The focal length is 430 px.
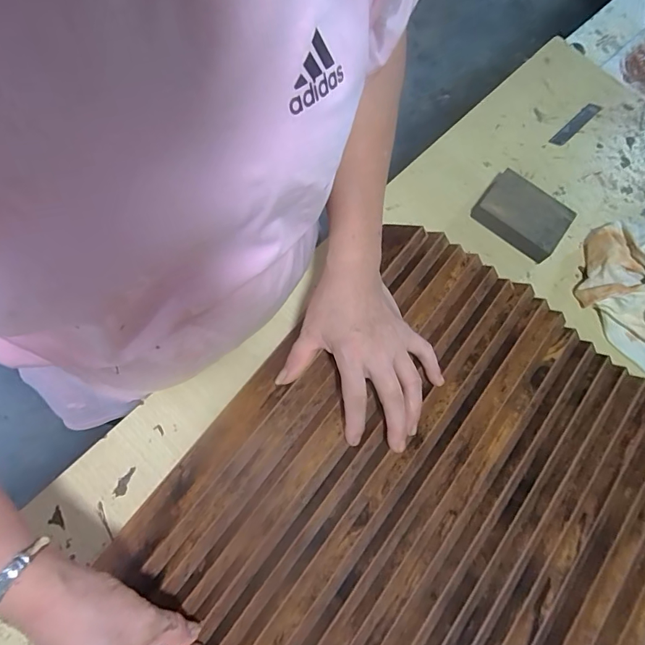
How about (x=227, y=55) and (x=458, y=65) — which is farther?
(x=458, y=65)

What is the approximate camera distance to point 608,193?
0.555 metres

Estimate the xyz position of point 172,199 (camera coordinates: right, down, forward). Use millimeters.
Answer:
(-72, -59, 206)

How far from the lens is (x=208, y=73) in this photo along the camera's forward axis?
184 millimetres

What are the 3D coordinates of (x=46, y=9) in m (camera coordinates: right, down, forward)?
(-0.091, -0.103, 0.143)

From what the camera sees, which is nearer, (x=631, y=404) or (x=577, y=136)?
(x=631, y=404)

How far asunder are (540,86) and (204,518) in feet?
2.241

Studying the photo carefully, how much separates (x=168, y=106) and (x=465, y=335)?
0.338 meters

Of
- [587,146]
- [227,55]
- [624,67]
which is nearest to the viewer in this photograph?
[227,55]

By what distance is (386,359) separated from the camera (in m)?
0.373

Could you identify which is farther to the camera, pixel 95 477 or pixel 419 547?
pixel 95 477

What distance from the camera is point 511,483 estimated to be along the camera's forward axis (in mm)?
388

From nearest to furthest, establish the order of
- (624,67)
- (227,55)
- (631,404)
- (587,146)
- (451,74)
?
(227,55) < (631,404) < (587,146) < (624,67) < (451,74)

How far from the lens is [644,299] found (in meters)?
0.464

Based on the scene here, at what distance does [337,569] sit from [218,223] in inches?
11.68

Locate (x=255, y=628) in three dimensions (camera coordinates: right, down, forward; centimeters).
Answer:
(-5.4, 24.4, 34.1)

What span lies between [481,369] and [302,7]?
33.6cm

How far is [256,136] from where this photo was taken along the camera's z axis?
213mm

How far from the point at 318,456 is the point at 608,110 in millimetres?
610

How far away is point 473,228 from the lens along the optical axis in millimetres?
526

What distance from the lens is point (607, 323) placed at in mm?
491

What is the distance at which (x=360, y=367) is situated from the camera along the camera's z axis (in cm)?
36.6

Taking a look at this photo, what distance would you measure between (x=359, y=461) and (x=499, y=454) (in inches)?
5.17
